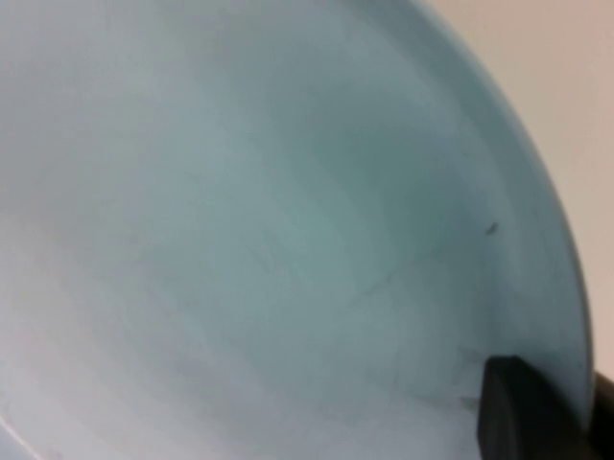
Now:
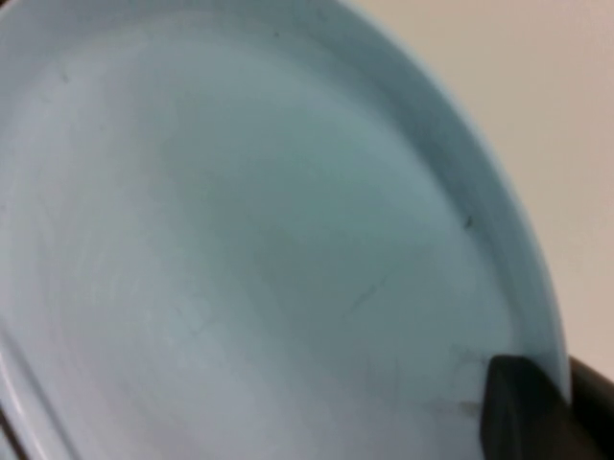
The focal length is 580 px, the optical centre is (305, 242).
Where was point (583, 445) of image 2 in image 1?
on the gripper
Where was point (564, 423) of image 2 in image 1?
on the gripper
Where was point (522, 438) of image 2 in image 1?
on the gripper
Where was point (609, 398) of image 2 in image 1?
on the gripper
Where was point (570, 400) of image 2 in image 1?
on the gripper
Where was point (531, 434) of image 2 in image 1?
on the gripper
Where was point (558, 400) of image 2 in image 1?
on the gripper
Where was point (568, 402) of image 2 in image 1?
on the gripper
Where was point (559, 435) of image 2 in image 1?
on the gripper
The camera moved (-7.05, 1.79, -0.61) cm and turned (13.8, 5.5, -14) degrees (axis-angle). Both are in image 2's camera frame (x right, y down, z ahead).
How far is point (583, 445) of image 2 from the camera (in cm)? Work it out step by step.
Same point in image 1: it moves with the camera, so can't triangulate
Depth by eye ≈ 8.3 cm
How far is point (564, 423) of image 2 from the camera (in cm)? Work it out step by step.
Same point in image 1: it moves with the camera, so can't triangulate
Depth by eye ≈ 8.8 cm
